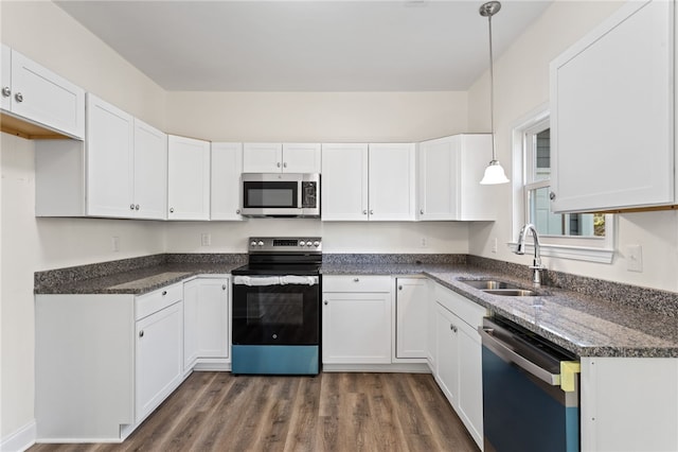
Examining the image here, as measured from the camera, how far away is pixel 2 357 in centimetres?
178

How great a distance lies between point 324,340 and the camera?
2873 mm

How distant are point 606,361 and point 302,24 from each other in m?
2.47

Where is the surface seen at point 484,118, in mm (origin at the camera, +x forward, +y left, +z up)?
(3061, -1344, 992)

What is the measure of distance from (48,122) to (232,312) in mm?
1817

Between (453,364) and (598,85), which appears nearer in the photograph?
(598,85)

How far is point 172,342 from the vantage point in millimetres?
2459

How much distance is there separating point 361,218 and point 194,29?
2.00 metres

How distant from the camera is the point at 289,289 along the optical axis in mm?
2824

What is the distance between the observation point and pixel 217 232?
137 inches

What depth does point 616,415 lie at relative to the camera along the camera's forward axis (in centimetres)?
104

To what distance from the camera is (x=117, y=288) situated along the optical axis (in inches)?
79.7

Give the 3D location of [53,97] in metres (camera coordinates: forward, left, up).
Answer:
(1.74, 1.50, 0.68)

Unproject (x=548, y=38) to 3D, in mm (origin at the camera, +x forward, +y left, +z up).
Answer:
(2137, -1348, 1205)

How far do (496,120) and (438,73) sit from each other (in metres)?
0.70

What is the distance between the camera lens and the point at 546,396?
1.16 metres

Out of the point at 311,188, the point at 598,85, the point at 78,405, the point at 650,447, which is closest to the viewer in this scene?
the point at 650,447

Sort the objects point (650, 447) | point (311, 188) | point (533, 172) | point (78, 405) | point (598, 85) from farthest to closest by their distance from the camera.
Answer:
point (311, 188) → point (533, 172) → point (78, 405) → point (598, 85) → point (650, 447)

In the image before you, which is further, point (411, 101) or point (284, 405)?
point (411, 101)

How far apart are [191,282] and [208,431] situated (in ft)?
3.79

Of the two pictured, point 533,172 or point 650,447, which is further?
point 533,172

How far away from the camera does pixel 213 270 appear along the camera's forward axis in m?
2.98

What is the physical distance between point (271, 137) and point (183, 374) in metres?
2.33
